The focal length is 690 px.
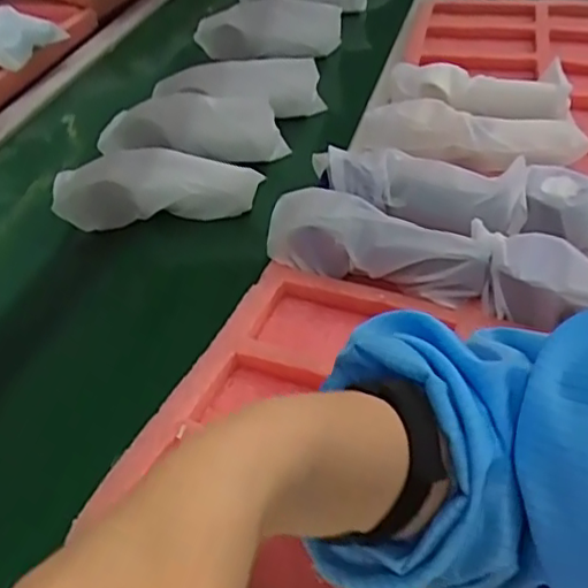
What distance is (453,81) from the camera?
2.323ft

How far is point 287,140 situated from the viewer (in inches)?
28.95

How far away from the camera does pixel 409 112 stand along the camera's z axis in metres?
0.643

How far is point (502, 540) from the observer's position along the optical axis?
0.993 feet

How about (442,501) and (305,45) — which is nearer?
(442,501)

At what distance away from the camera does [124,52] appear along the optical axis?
39.21 inches

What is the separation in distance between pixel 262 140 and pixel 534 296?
336 millimetres

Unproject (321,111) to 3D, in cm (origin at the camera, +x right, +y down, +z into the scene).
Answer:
(3.2, -20.9, 79.0)

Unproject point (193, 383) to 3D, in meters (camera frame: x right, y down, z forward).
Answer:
(-0.068, 0.061, 0.473)

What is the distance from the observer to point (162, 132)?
0.705 m

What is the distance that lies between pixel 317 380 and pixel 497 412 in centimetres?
17.5

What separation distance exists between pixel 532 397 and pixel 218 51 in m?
0.715

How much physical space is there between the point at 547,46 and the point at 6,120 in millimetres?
664

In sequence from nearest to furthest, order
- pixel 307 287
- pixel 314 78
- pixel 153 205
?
pixel 307 287 < pixel 153 205 < pixel 314 78

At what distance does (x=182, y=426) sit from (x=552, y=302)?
0.261 m

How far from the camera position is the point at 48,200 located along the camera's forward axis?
648 millimetres

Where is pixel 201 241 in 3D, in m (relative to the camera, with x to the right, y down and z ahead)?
(-0.090, -0.052, 0.677)

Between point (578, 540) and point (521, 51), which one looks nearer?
point (578, 540)

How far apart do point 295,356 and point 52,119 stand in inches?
24.21

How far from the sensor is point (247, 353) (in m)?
0.491

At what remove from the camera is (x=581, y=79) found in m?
0.788

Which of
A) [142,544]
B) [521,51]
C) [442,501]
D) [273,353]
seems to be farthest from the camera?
[521,51]

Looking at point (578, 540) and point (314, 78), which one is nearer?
point (578, 540)
